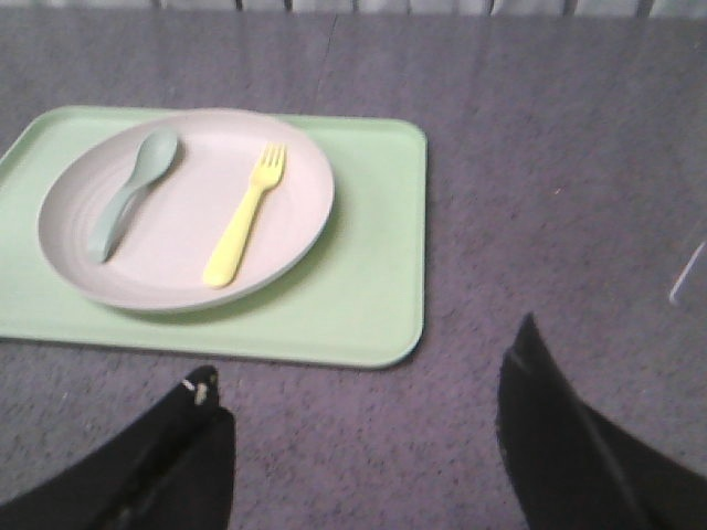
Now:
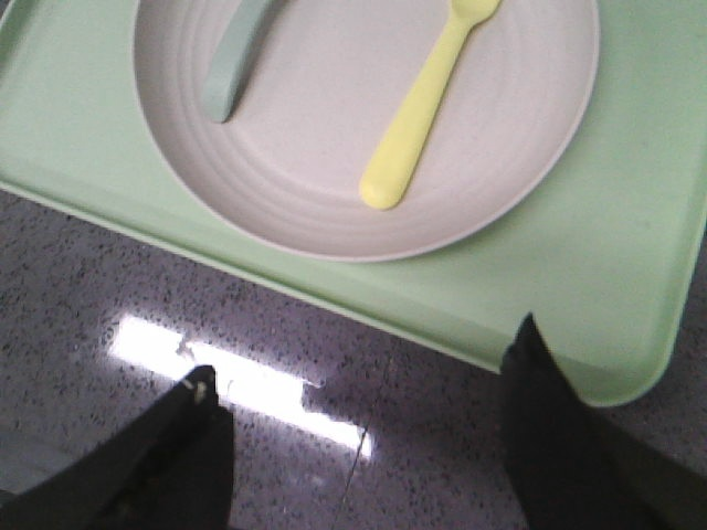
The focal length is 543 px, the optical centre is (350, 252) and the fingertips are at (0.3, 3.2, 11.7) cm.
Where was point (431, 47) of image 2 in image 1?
[242, 204]
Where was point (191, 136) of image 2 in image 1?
[81, 275]
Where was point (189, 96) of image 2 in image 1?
[78, 253]
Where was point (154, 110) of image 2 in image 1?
[56, 261]
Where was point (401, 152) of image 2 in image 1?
[228, 253]
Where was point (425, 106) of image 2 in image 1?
[240, 231]
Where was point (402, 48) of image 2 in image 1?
[224, 206]
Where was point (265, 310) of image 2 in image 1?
[139, 371]
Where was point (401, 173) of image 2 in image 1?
[230, 265]
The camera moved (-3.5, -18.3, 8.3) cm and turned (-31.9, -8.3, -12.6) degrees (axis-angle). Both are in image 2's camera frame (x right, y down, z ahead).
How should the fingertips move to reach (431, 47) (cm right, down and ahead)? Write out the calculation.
Match in image 1: (242, 204)
Lens distortion: small
Corrected for the turn = (242, 204) rotated by (31.9, 8.3, 12.6) degrees = (362, -171)
Shift in y = -171 - 47 = -218 px
Pixels from centre = -171 - 252 = -423 px
Depth = (focal length × move down - pixels from centre × move ahead) / shift = (543 × (-18.3) - (-423) × 8.3) / (-218) = (-9936.9 - (-3510.9)) / (-218) = -6426 / (-218) = 29.5 cm
Right of the camera = (x - centre x) × depth / focal length = (431 - 350) × 29.5 / 543 = 4.4 cm
Down from the camera = (y - centre y) × depth / focal length = (47 - 252) × 29.5 / 543 = -11.1 cm
Offset = (right, down, depth) - fingertips = (4.4, -11.1, 29.5) - (0.3, 3.2, 11.7) = (4.1, -14.3, 17.8) cm
Is that point where the fingertips would close? no
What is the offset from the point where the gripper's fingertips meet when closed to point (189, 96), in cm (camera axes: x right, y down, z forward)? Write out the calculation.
Match in image 1: (78, 253)
Lens distortion: small
Corrected for the turn = (78, 253) rotated by (31.9, 8.3, 12.6) degrees = (171, -136)
Shift in y = -136 - 96 = -232 px
Pixels from centre = -136 - 252 = -388 px
Depth = (focal length × move down - pixels from centre × move ahead) / shift = (543 × (-18.3) - (-388) × 8.3) / (-232) = (-9936.9 - (-3220.4)) / (-232) = -6716.5 / (-232) = 29.0 cm
Right of the camera ≈ -8.5 cm
Down from the camera ≈ -8.2 cm
Offset = (right, down, depth) - fingertips = (-8.5, -8.2, 29.0) - (0.3, 3.2, 11.7) = (-8.8, -11.4, 17.3) cm
Is that point where the fingertips would close? no
